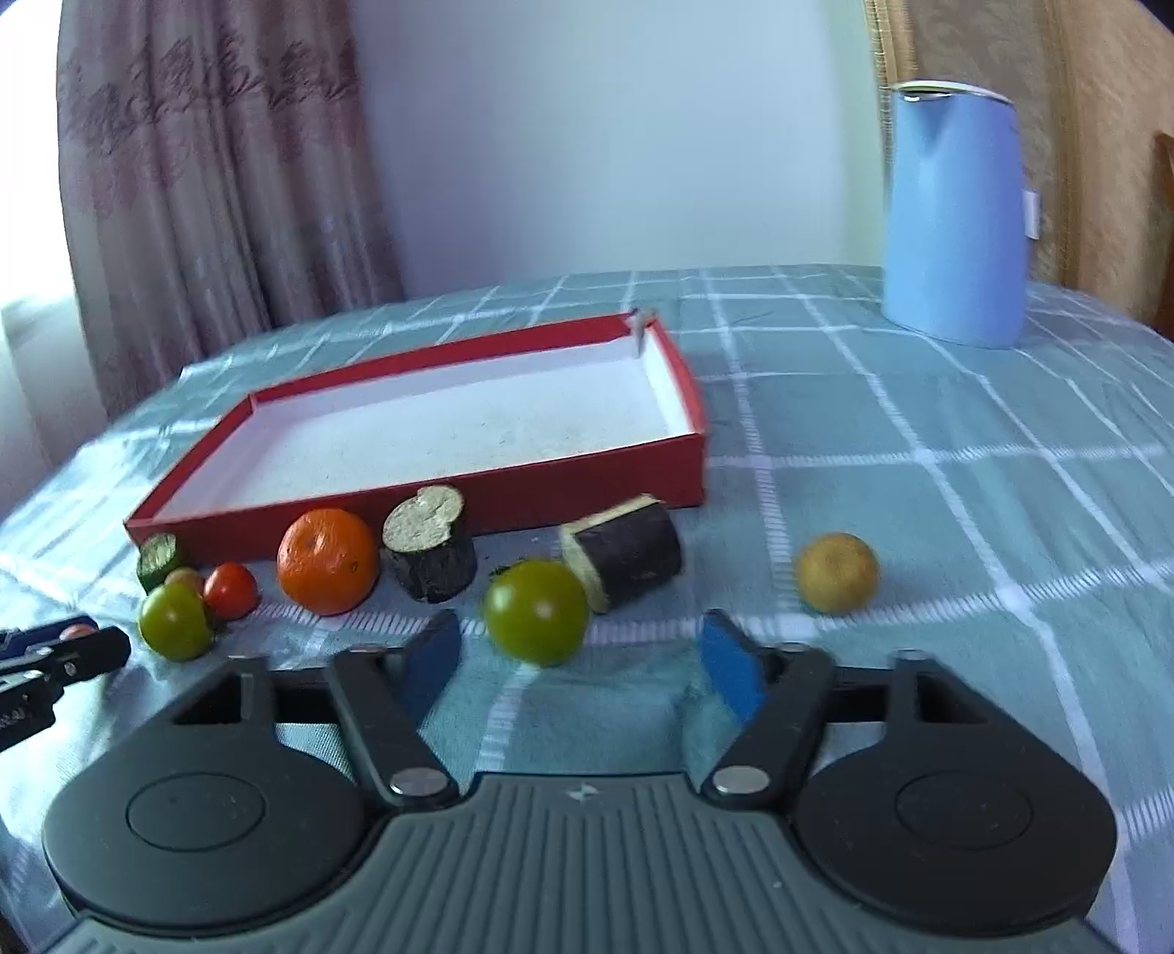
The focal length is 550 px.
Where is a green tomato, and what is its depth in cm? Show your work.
Location: (535, 611)
Edges: (507, 569), (569, 659)
Size in pixels = √((569 - 507)² + (659 - 569)²) = 109 px
Real size ≈ 3.5 cm
Depth = focal length × real size / size in pixels = 550 × 3.5 / 109 = 17.7 cm
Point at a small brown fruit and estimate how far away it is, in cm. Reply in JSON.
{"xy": [836, 573], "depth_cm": 16.6}
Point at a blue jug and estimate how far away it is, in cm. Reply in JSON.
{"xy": [954, 213], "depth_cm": 33.5}
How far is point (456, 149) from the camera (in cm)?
114.1
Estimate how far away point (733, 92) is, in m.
0.859
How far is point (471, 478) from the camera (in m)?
0.221
